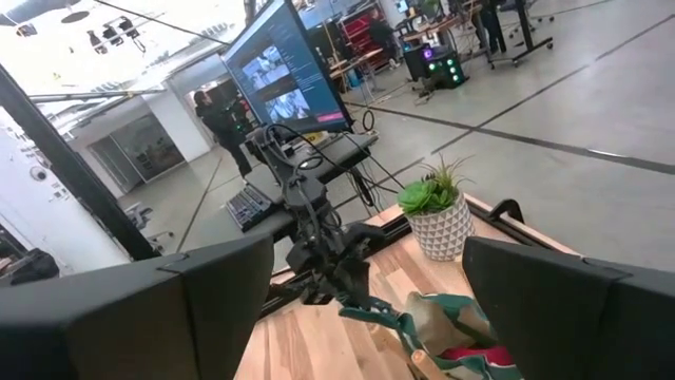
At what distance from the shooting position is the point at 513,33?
16.238 feet

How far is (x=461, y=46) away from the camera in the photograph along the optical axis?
17.318 feet

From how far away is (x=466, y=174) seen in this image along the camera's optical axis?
9.172 feet

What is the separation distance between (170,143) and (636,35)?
5.794 metres

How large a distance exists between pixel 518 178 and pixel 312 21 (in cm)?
385.5

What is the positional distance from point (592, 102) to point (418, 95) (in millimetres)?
2818

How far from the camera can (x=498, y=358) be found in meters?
0.413

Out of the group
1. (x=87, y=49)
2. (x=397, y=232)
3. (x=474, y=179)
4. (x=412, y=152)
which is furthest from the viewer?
(x=87, y=49)

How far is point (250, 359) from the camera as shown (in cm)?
76.6

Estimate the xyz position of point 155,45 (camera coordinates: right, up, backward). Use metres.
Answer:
(-2.431, 1.942, -4.526)

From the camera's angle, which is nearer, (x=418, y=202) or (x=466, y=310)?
(x=466, y=310)

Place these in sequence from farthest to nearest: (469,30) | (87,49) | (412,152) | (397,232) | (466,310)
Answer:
1. (469,30)
2. (87,49)
3. (412,152)
4. (397,232)
5. (466,310)

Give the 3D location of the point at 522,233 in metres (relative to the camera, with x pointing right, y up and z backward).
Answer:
(0.382, -0.087, -0.704)

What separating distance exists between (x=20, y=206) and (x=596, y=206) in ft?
15.834

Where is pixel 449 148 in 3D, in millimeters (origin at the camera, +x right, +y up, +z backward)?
(1091, 425, -3338)

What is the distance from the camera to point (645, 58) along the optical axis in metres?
3.107

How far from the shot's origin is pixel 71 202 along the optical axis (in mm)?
3580

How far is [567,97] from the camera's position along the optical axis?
312.5 centimetres

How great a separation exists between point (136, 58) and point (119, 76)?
1.052 ft

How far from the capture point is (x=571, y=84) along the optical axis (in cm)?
332.3

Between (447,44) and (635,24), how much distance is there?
2121mm

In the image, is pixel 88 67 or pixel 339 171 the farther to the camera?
pixel 88 67

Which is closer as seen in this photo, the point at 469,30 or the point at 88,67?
the point at 88,67
